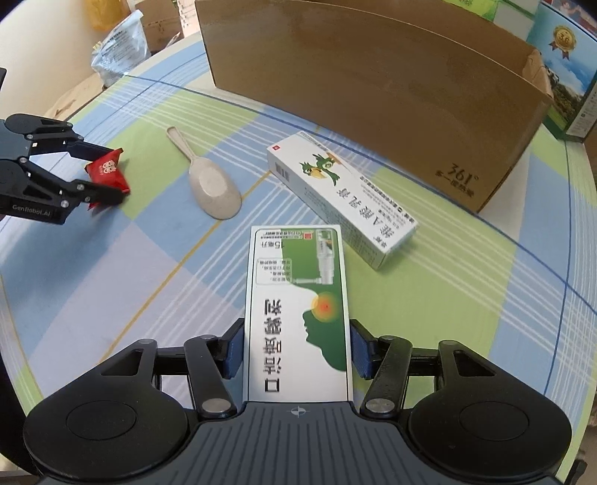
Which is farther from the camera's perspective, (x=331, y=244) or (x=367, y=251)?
(x=367, y=251)

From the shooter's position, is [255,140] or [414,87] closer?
[414,87]

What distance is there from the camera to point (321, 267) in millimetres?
139

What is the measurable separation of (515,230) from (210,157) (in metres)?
0.295

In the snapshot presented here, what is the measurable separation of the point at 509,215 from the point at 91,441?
1.006 feet

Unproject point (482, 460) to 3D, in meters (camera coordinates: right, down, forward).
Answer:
(0.035, 0.038, 0.033)

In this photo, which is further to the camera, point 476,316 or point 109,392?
point 476,316

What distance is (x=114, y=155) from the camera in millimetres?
216

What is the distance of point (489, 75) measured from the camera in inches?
4.35

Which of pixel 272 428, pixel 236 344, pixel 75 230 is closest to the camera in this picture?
pixel 272 428

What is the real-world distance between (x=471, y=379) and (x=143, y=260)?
8.51 inches

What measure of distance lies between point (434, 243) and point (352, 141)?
4.82 inches

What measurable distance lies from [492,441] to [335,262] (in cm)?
11.1

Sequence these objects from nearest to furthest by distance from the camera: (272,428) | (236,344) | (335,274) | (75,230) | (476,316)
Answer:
(272,428) → (236,344) → (335,274) → (476,316) → (75,230)

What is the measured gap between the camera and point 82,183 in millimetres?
173

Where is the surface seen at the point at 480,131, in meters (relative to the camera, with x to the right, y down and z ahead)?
(0.124, -0.086, 0.147)

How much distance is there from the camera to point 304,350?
0.120 metres

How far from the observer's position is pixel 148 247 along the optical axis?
199mm

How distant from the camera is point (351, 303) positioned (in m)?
0.178

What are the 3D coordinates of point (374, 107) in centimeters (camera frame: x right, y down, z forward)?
(6.1, -12.1, 19.4)

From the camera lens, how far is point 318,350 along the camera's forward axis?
0.120 m

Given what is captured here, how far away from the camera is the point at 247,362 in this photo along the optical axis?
11.7 cm

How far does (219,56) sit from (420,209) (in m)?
0.269
